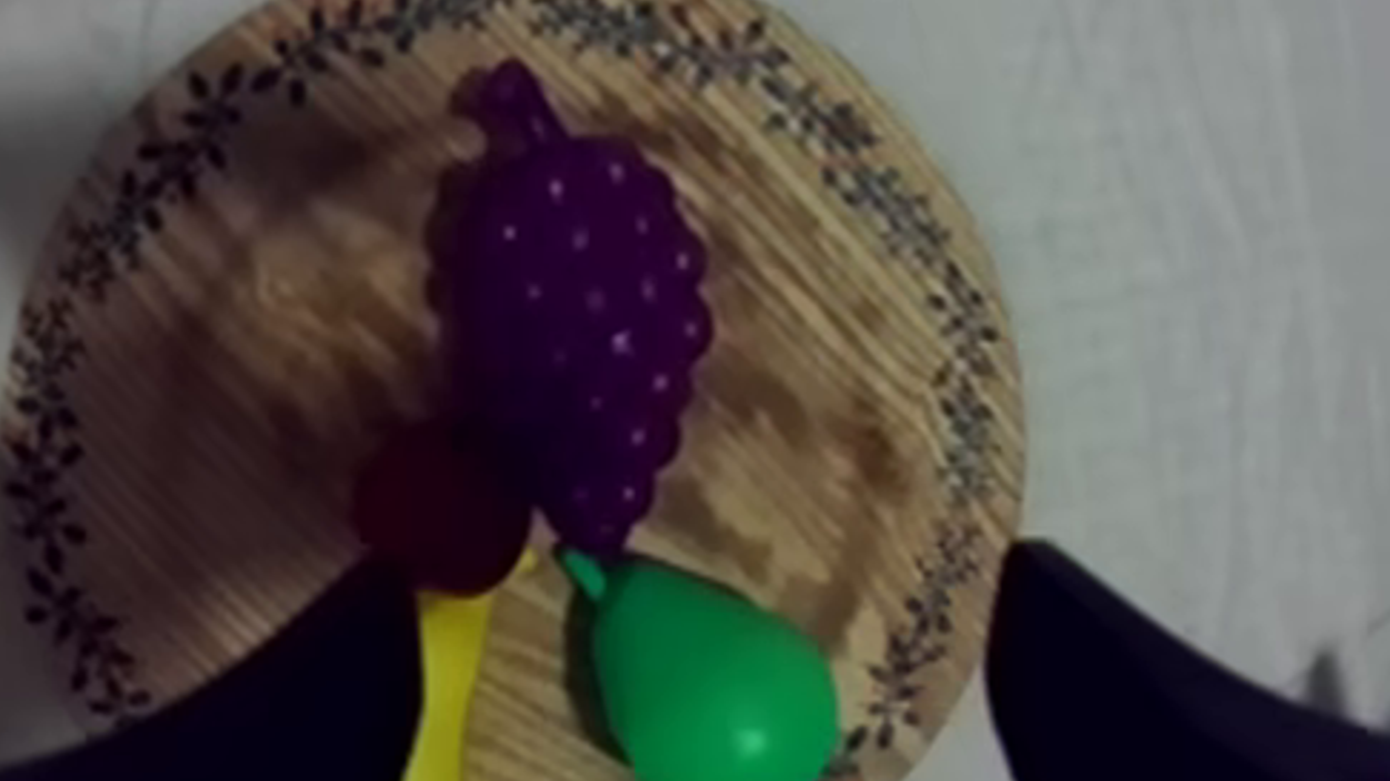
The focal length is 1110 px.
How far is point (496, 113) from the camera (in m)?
0.290
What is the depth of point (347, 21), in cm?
30.6
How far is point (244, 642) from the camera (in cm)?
31.2
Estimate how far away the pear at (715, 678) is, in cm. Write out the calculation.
Physical size ~ 6.6 cm
Edge pixels: (599, 705), (822, 655)
Size in pixels = sqrt((822 - 599)**2 + (705 - 655)**2) = 229 px
Depth = focal length * physical size / size in pixels = 1110 * 6.6 / 229 = 32.0 cm
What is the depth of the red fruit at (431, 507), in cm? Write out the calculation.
Physical size ~ 4.8 cm
Edge pixels: (372, 457), (505, 570)
Size in pixels = sqrt((505 - 372)**2 + (570 - 457)**2) = 175 px
Depth = focal length * physical size / size in pixels = 1110 * 4.8 / 175 = 30.4 cm
